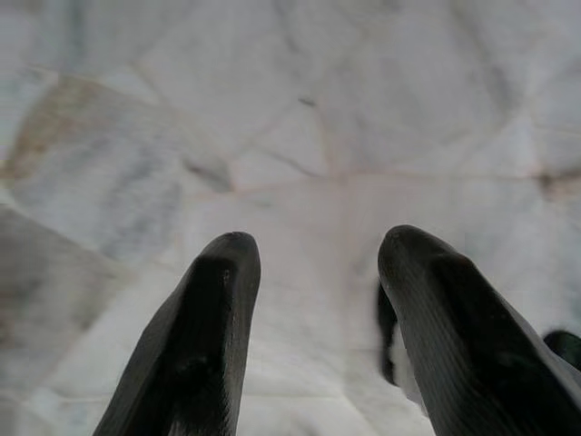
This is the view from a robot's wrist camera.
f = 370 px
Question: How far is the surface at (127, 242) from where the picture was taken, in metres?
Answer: About 0.792 metres.

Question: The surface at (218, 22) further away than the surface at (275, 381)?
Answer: Yes.

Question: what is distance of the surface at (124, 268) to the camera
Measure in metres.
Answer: About 0.792 metres.

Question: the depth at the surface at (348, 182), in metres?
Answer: About 0.725 metres.

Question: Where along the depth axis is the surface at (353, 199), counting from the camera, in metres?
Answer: About 0.716 metres.

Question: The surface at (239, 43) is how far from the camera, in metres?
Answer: About 0.828 metres.

